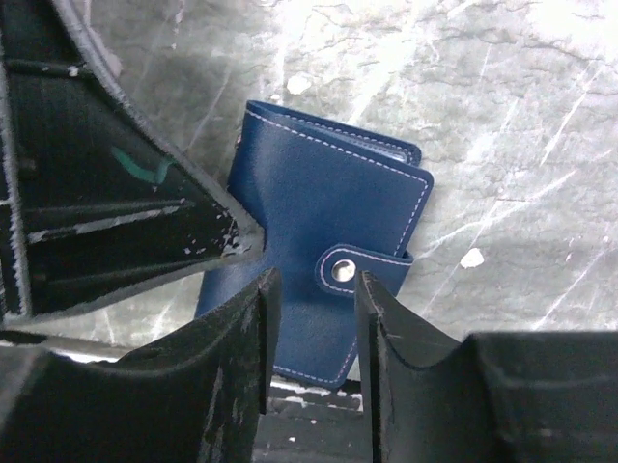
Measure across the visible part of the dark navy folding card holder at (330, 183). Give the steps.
Real span ≈ 11.1 cm
Edge pixels: (279, 373), (345, 125)
Span in pixels = sqrt((345 - 279)^2 + (373 - 125)^2) = 257 px
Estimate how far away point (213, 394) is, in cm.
6.6
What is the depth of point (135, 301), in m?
0.198
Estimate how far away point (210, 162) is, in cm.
17.8
